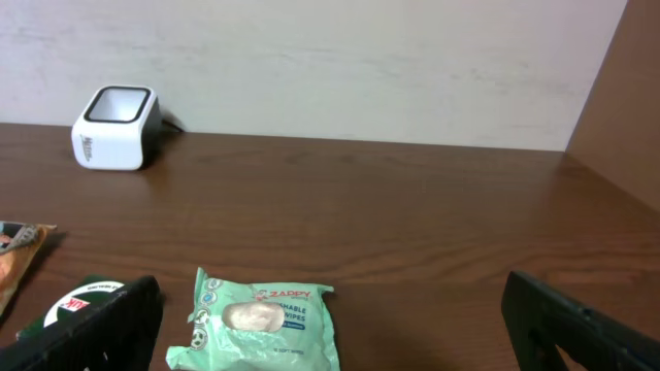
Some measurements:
Q1. Distance, please: fingertips to the orange-printed packet. Answer in mm. No need to be exact. Leave out the unit.
A1. 331

Q2. What's the lateral misalignment of the pale green wipes pack relative to the jaws? Answer in mm. No need to be exact. Leave out the unit. Positive means right.
A2. -26

Q3. Distance from the jaw tips to the pale green wipes pack along the approach axis? Answer in mm. No need to be exact. Leave out the unit.
A3. 90

